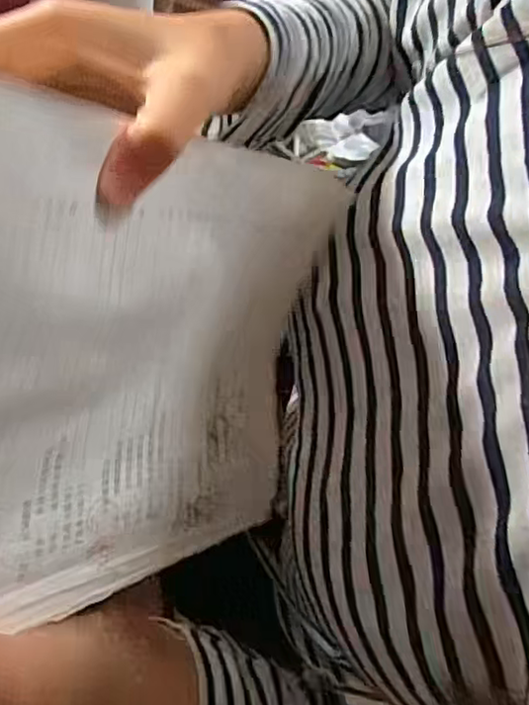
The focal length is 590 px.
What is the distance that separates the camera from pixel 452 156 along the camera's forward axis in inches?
10.13

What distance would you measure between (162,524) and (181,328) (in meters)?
0.09

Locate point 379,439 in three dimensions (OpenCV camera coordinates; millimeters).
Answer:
(43, 31, 270)

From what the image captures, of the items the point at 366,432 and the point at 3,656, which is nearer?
the point at 3,656

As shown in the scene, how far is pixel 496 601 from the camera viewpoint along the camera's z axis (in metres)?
0.22

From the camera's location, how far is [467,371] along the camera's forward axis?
0.24 m

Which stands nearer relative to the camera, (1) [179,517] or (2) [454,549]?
(2) [454,549]

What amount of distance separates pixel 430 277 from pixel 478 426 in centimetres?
5.9

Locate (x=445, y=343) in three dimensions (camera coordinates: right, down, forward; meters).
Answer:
(0.065, -0.007, 0.246)

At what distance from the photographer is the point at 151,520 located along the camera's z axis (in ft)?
0.87

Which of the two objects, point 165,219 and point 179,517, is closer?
point 165,219

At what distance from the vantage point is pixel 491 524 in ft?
0.74

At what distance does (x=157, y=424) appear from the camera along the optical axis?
263 mm

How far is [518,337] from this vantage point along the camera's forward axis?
21.9 cm

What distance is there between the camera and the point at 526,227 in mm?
219

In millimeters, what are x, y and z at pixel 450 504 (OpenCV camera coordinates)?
(61, 48, 239)

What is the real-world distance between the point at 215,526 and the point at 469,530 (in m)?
0.12

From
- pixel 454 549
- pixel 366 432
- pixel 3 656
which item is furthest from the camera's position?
pixel 366 432

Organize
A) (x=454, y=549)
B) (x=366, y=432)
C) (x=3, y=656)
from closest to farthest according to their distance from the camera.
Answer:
(x=3, y=656), (x=454, y=549), (x=366, y=432)

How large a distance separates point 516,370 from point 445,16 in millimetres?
201

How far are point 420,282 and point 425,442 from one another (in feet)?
0.20

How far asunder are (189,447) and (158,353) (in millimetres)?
54

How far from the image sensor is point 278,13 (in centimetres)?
27.3
